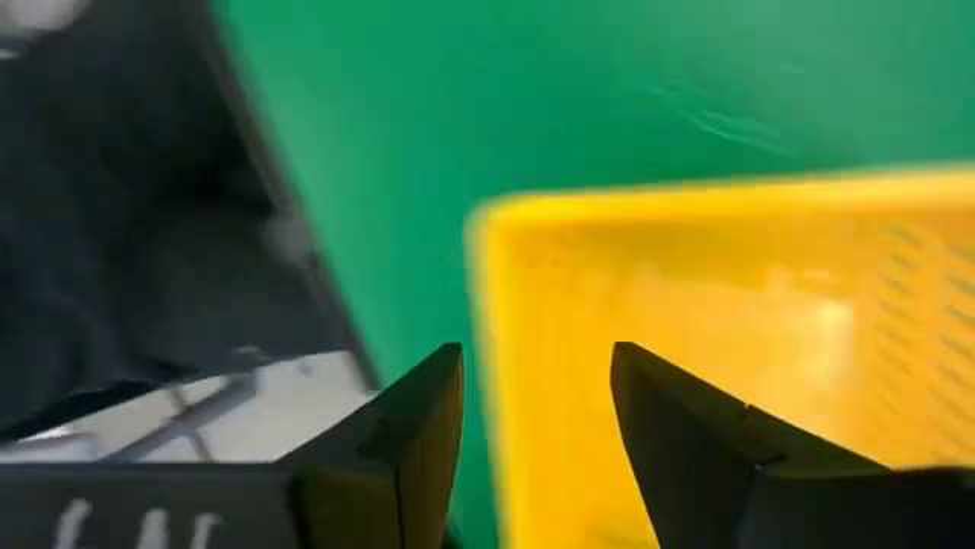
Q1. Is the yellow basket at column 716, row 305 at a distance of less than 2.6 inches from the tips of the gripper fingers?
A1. No

